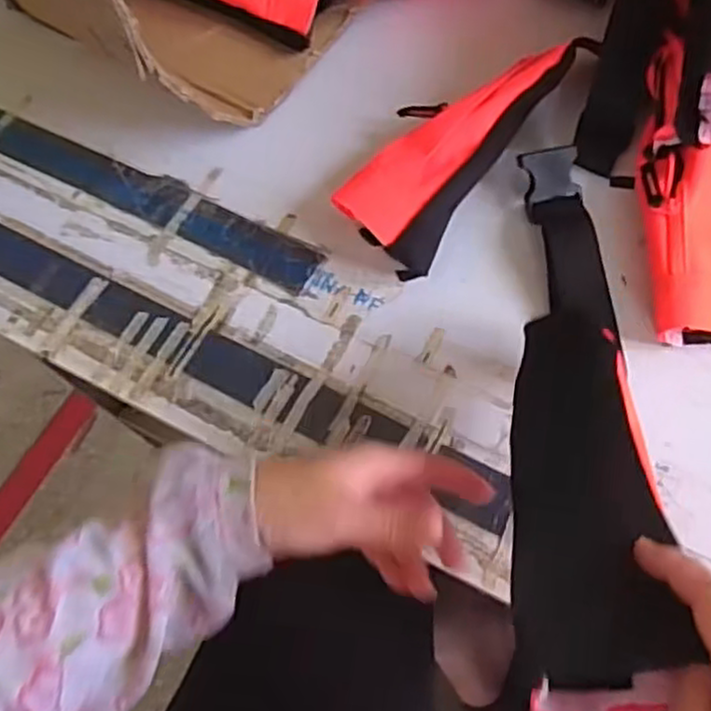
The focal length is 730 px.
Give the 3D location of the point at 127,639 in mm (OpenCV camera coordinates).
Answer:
(-112, 141, 389)

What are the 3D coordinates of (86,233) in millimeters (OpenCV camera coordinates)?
(-217, -102, 618)

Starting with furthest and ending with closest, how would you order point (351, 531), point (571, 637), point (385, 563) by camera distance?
point (385, 563) > point (351, 531) > point (571, 637)

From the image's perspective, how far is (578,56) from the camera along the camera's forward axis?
57.8cm

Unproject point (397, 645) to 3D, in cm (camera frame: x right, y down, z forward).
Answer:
(3.5, 22.5, 58.9)

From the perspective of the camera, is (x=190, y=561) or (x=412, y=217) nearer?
(x=190, y=561)

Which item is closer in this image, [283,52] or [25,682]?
[25,682]

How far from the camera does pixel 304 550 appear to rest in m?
0.388

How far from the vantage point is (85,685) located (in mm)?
382

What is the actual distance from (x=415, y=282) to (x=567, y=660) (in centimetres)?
30.7

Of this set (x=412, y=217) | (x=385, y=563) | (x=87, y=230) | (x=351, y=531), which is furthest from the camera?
(x=87, y=230)

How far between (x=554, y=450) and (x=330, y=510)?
12.0 cm

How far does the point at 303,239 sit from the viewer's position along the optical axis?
0.589 metres

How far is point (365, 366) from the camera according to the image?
54.0 cm

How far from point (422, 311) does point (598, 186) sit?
0.178 meters

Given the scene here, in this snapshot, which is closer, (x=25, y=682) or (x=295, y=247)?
(x=25, y=682)

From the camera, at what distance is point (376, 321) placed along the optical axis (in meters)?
0.555

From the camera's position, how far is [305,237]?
1.936 feet

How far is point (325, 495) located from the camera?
1.276ft

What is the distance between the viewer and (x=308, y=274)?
0.576 metres

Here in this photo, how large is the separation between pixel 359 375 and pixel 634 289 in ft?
0.707

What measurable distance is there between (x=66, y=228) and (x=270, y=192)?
16.8 centimetres

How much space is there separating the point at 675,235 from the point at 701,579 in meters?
0.279
